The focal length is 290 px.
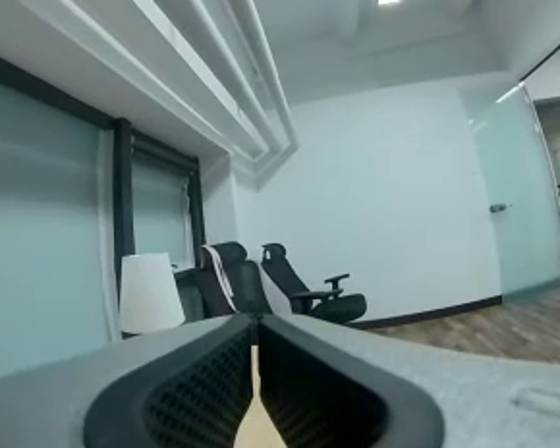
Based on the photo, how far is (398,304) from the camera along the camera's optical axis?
2.943 meters

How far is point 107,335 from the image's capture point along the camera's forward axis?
1215 millimetres

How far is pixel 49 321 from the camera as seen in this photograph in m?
0.907

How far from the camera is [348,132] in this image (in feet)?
10.107

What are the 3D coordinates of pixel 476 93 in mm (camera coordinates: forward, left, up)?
(2825, -2287, 1414)

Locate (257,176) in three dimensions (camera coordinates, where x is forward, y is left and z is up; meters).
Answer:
(3.239, 0.248, 0.531)

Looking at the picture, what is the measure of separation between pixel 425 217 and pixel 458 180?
542 mm

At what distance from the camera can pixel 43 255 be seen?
91.4 cm

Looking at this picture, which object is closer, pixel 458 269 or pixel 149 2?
pixel 149 2

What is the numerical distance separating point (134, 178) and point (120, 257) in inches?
19.63

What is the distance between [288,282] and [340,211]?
98.5 cm

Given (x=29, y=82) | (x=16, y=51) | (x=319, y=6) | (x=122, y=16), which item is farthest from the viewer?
(x=319, y=6)

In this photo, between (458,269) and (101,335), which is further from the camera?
(458,269)

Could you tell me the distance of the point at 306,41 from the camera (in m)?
3.160

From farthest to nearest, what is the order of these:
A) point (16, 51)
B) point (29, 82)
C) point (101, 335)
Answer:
point (101, 335), point (29, 82), point (16, 51)

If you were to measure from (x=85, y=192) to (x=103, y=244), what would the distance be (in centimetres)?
26.3

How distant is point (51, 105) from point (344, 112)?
2.852 metres

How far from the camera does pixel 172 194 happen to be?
1988 millimetres

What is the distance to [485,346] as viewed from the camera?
2.036 meters

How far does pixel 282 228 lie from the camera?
3.168 metres

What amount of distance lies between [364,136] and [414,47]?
1.327 metres

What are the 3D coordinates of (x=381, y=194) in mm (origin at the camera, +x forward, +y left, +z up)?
(3001, -1069, 298)

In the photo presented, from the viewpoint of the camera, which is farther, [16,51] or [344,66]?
[344,66]
